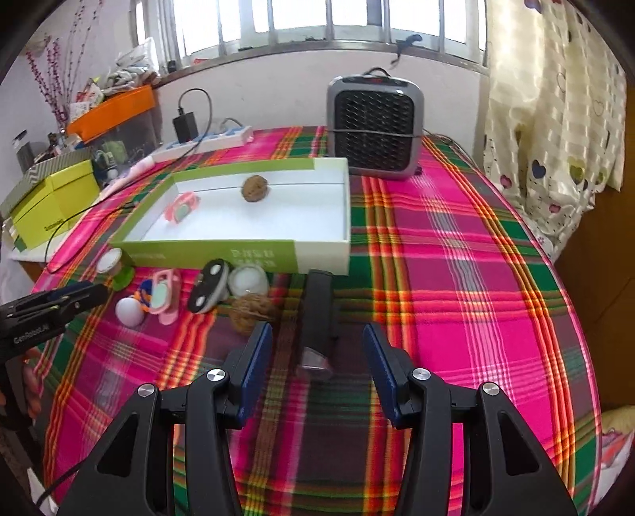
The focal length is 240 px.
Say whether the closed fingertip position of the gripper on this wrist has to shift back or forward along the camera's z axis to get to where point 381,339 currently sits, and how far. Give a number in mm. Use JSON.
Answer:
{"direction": "back", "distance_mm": 33}

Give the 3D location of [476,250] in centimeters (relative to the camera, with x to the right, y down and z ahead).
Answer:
(15.4, -1.5, 19.8)

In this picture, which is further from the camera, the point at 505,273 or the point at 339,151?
the point at 339,151

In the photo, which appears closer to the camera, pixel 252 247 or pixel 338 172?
pixel 252 247

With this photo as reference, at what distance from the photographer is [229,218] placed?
25.0 cm

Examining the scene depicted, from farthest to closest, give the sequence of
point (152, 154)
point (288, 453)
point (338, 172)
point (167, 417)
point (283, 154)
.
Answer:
point (152, 154), point (283, 154), point (338, 172), point (288, 453), point (167, 417)

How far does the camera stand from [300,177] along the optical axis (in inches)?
11.00

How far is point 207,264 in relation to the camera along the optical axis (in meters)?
0.181

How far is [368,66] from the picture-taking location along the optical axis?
0.427 m

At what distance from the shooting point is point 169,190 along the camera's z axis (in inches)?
11.11

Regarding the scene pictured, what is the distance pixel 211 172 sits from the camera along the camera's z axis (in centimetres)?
28.1

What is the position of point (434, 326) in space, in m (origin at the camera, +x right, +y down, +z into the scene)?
(0.082, 0.042, 0.151)

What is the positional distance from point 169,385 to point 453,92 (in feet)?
2.453

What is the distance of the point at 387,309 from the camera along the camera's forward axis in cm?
16.4

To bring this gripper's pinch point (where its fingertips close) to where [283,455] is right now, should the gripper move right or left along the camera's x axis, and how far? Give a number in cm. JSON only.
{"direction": "left", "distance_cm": 1.9}

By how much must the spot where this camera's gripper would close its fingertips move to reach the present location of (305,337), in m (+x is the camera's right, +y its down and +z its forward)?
(-0.006, 0.001, -0.003)

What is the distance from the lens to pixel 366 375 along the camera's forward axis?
0.438ft

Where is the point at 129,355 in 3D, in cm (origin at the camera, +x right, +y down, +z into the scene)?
(-14.8, 7.1, 14.2)

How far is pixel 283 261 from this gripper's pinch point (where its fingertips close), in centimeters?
6.9

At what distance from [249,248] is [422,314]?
0.435 feet

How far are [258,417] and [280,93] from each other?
646mm

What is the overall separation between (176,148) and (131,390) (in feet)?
1.636

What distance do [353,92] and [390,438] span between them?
311 millimetres

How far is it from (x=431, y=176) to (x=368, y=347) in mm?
302

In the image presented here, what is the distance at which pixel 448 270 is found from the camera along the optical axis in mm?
184

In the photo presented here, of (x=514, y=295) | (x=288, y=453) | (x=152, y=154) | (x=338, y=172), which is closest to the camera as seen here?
(x=288, y=453)

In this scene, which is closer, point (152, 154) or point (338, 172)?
point (338, 172)
